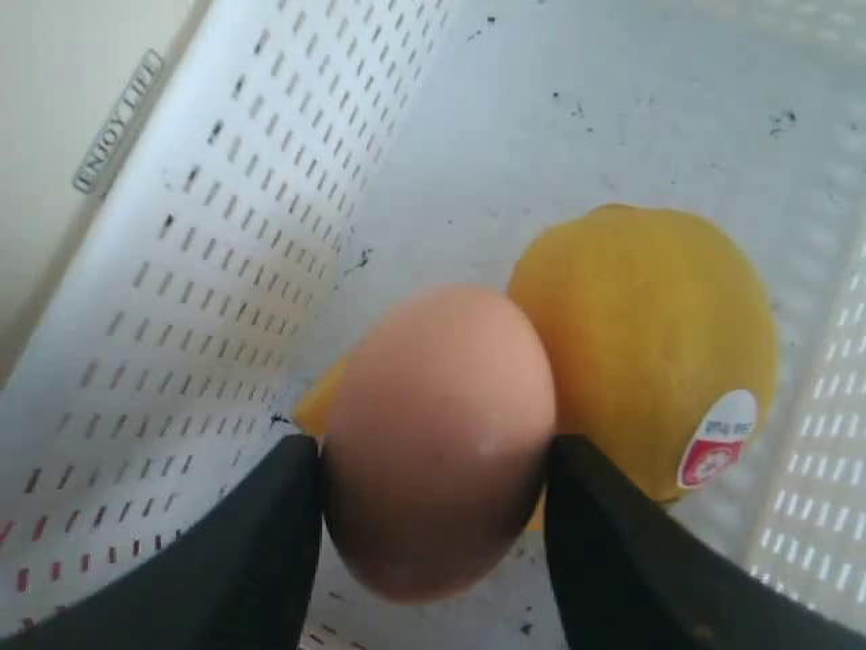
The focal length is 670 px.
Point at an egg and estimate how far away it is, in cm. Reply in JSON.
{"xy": [440, 394], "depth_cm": 10.5}
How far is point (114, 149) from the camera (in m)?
0.119
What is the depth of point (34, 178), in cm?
10.7
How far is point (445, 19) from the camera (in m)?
0.203
